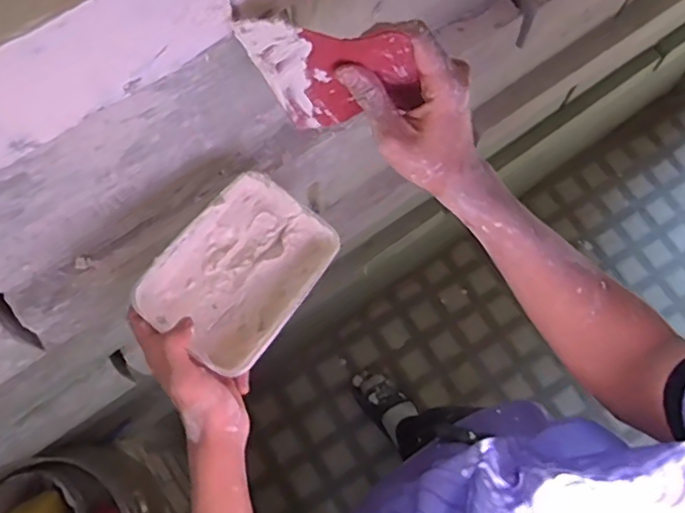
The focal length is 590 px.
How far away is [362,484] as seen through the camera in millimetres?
1458

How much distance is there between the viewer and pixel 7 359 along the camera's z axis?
556mm

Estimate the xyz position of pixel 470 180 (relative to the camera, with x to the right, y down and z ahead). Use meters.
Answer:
(0.092, -0.055, 0.425)

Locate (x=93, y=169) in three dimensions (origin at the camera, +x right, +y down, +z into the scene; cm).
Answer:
(-20.1, -7.1, 47.7)

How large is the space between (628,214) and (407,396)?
0.842 metres

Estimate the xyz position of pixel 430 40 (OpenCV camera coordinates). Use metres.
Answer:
(0.053, -0.131, 0.356)

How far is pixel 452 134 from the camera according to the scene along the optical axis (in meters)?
0.395

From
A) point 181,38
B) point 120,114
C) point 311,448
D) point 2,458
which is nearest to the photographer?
point 181,38

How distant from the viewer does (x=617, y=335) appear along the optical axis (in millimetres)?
450

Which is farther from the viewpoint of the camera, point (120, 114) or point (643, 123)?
point (643, 123)

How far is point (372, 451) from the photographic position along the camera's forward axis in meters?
1.481

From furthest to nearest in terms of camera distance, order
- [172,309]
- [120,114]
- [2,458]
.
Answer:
1. [2,458]
2. [172,309]
3. [120,114]

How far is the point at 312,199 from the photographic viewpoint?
2.760ft

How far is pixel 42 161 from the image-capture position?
436 millimetres

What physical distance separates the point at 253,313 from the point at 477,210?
0.219 metres

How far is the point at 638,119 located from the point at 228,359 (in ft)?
5.729

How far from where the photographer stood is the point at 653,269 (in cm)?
166.1

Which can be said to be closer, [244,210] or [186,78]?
[186,78]

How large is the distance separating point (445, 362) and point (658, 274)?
0.663 meters

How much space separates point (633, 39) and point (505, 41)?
59.8cm

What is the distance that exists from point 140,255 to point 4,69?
0.289 metres

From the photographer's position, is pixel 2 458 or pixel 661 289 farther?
pixel 661 289

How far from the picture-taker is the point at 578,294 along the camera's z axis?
1.489ft
